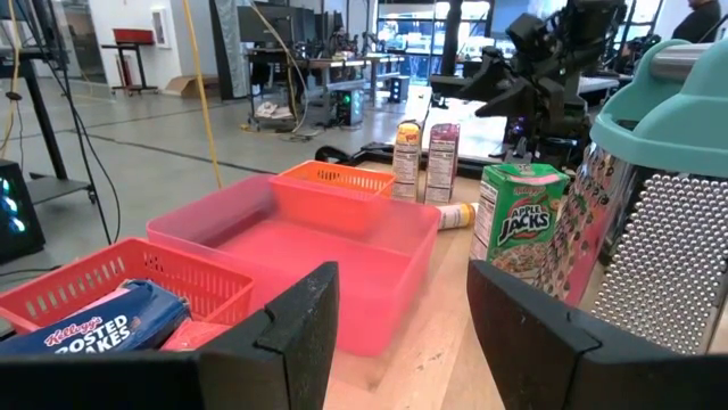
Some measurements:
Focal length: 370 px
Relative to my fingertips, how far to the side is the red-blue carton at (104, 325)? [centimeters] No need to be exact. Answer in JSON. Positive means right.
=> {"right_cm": -12}
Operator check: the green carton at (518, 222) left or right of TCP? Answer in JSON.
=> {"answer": "right"}
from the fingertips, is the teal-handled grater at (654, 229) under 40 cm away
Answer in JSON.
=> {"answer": true}
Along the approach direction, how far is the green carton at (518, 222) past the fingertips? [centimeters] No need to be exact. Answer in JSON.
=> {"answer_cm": 25}
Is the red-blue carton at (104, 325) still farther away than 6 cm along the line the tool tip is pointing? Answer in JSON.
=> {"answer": false}
